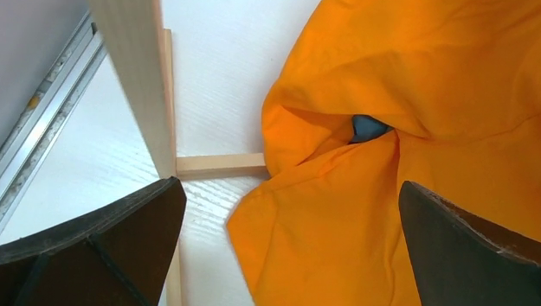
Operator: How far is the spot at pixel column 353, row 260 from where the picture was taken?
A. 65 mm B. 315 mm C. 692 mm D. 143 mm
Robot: B
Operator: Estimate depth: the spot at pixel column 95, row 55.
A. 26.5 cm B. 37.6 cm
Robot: B
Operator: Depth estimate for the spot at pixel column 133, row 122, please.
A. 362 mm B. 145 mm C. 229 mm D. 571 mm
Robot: A
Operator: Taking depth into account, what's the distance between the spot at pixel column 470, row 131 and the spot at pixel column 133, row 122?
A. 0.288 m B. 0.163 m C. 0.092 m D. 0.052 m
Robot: A
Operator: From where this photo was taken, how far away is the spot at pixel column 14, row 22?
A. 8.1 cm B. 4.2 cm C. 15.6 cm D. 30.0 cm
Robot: D
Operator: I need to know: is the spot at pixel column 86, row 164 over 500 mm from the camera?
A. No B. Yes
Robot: A
